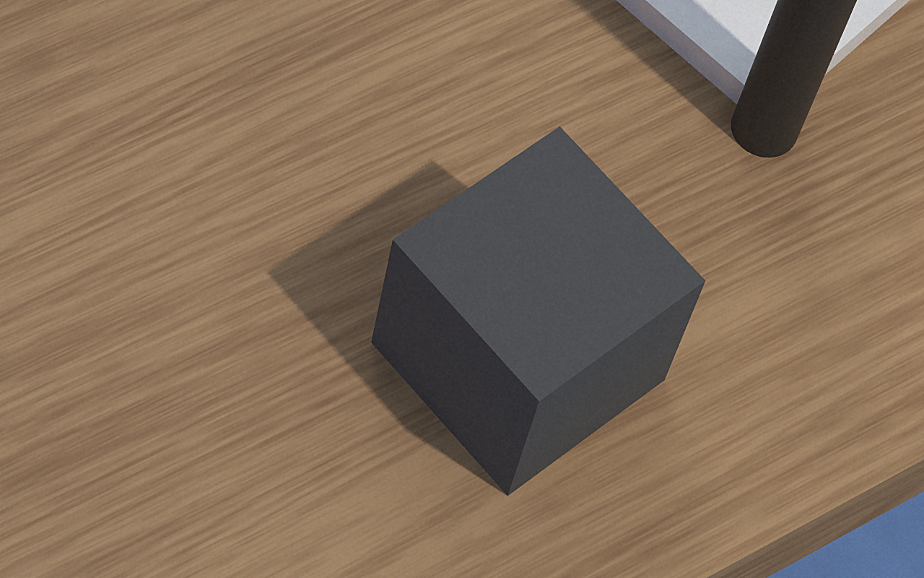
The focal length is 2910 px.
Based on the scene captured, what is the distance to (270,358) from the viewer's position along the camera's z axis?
0.62 meters

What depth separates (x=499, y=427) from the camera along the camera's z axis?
1.966 ft

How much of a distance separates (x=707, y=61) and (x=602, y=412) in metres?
0.10

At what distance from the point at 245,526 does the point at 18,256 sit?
0.08m

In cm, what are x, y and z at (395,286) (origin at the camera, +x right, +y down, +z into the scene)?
(-1.4, -0.1, 60.2)

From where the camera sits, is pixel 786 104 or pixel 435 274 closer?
pixel 435 274

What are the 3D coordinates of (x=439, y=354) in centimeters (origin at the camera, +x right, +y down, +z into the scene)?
(-0.5, 1.4, 60.3)

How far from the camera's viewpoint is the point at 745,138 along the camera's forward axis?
0.66 m

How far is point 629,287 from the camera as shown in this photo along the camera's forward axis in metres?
0.59

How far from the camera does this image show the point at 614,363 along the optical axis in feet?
1.95

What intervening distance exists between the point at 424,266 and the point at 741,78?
0.11 m

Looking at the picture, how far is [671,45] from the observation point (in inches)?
26.58

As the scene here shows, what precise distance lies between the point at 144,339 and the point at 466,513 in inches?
3.10

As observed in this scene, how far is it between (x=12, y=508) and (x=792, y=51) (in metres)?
0.19

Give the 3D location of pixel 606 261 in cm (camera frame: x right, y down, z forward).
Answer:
(3.0, -0.6, 59.4)

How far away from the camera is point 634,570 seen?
2.007 feet

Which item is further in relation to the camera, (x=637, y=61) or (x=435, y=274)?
(x=637, y=61)

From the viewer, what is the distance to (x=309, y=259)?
2.092 ft

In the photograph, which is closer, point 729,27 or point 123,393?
point 123,393

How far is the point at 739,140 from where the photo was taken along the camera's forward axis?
0.66m

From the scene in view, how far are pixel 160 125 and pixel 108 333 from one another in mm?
54
